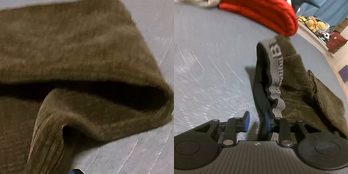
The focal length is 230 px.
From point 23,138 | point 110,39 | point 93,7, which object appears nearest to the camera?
point 23,138

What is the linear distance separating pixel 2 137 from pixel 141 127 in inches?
6.59

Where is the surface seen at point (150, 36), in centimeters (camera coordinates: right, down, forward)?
(13.2, -10.4, 45.5)

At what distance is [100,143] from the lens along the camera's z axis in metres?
0.26

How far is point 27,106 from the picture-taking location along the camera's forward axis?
0.29 metres

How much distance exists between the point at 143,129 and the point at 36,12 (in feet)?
0.99

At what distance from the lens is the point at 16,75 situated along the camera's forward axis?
0.29 meters

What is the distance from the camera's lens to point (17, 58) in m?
0.32

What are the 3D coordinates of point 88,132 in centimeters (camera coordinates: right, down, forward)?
(0.2, 4.7, 24.1)

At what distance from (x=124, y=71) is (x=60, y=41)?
0.12m

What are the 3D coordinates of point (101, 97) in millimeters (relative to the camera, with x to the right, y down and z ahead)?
(19, 13, 295)

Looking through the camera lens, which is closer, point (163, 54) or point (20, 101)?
point (20, 101)

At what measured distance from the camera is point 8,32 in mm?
374

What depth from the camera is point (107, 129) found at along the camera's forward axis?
264 mm

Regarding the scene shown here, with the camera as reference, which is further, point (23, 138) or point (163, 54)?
point (163, 54)

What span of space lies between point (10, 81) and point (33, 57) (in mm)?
52

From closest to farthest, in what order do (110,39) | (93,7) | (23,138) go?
(23,138) → (110,39) → (93,7)

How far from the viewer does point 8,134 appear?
25.6cm

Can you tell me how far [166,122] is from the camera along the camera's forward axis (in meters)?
0.29

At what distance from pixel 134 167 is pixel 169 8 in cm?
47.5

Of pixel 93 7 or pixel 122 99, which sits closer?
pixel 122 99

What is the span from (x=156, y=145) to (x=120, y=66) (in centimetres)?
10.3

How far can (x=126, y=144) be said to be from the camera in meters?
0.26
